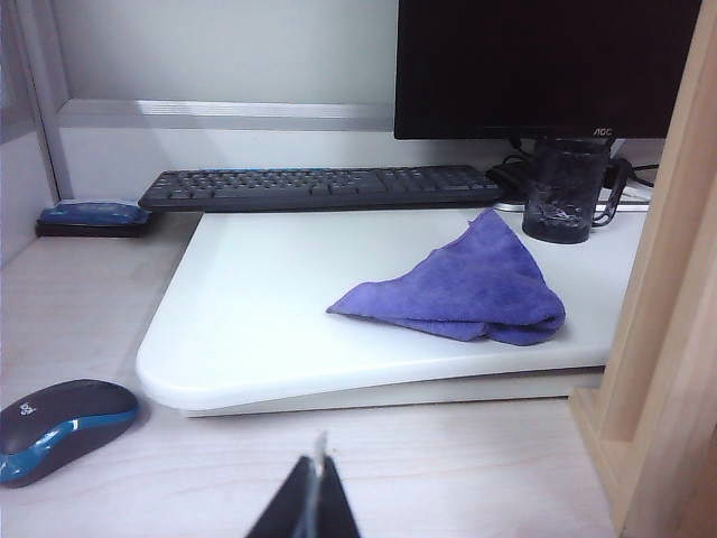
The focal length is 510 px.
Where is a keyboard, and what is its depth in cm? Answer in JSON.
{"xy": [319, 186], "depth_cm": 64.0}
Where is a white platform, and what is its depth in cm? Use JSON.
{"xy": [258, 324], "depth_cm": 38.1}
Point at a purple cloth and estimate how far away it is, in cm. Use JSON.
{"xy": [465, 286], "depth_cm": 38.3}
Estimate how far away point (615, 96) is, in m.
0.641
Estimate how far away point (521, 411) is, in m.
0.385
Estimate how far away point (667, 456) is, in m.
0.265
